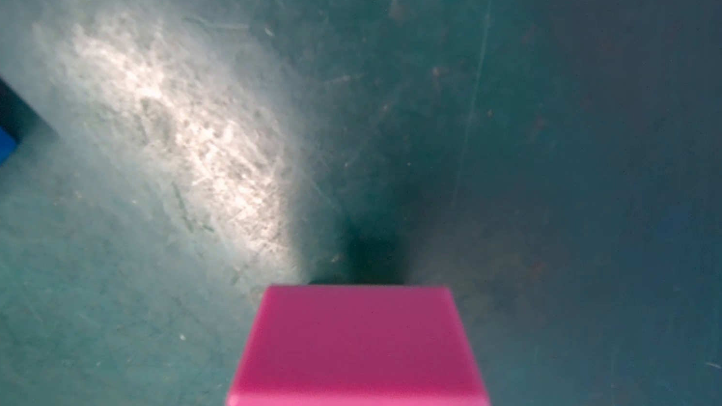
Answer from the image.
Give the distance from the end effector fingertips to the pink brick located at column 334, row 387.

Estimated at 44 mm.

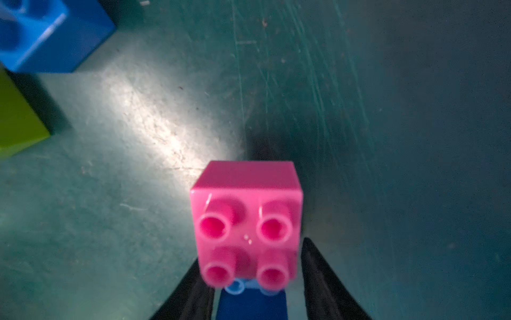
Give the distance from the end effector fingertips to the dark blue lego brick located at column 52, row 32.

Estimated at 117 mm.

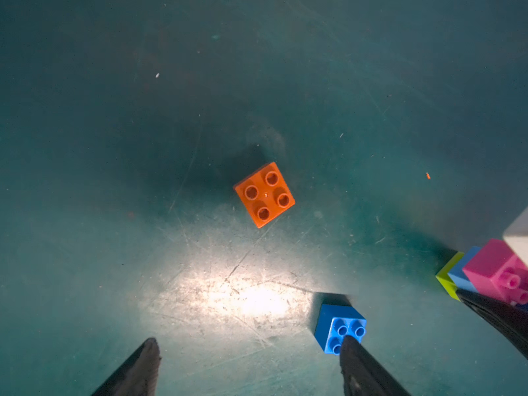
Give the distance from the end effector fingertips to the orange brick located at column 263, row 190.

Estimated at 83 mm.

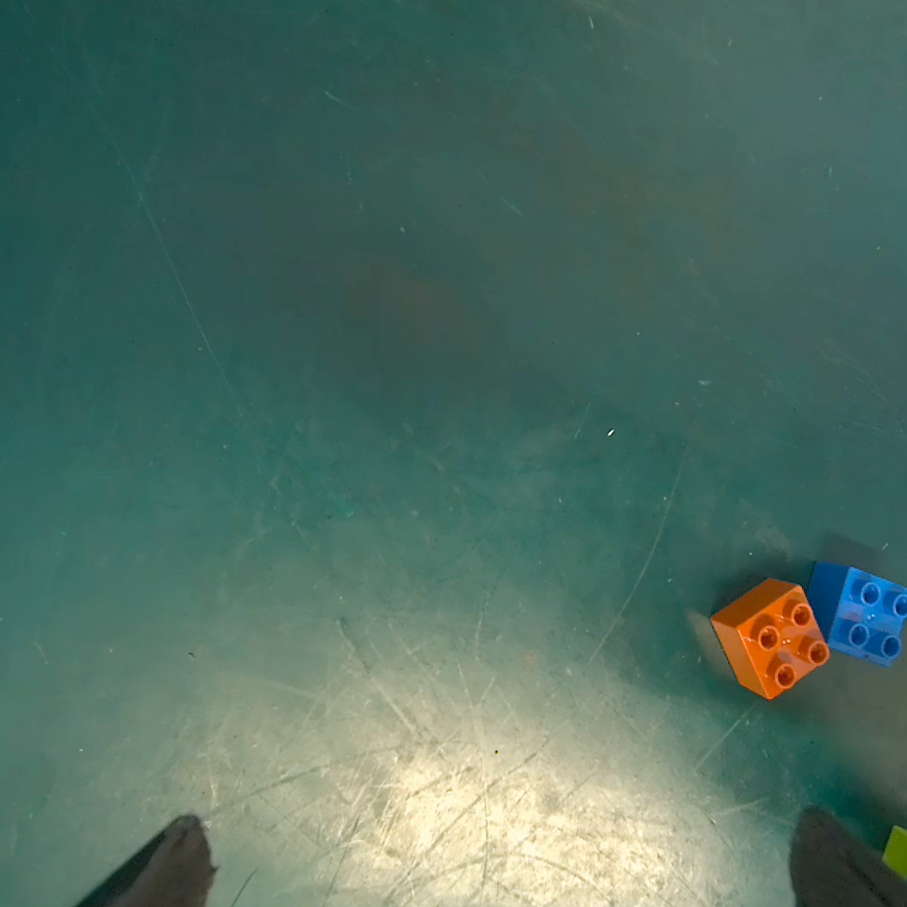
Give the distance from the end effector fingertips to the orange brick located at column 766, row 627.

Estimated at 158 mm.

